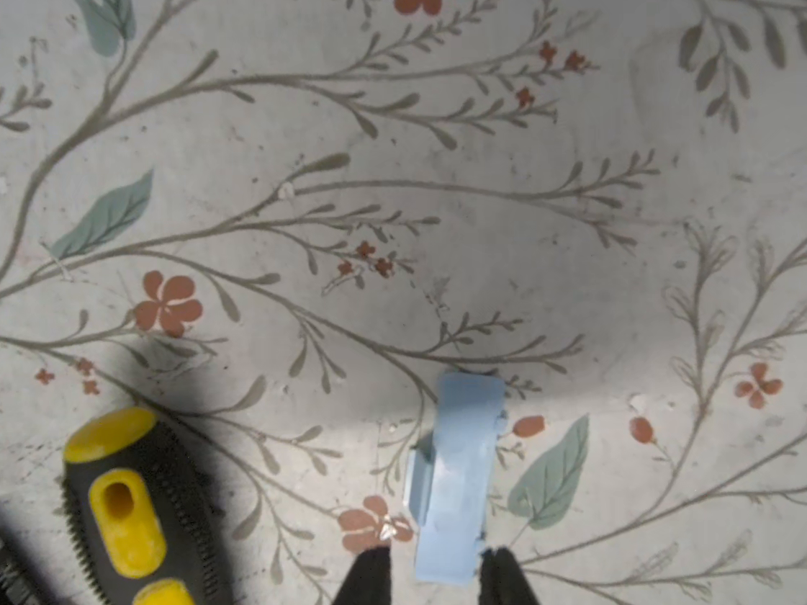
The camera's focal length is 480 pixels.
the blue cover at (456, 482) approach depth from fingertips: 1.4in
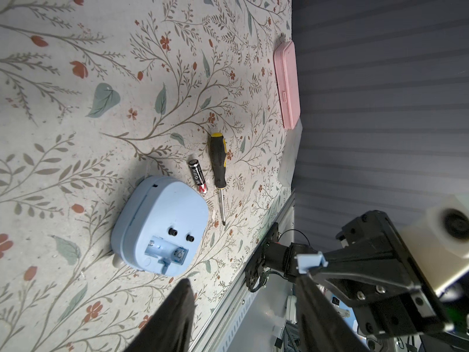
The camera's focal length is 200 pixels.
the screwdriver at (217, 161) approach depth from fingertips: 8.2in
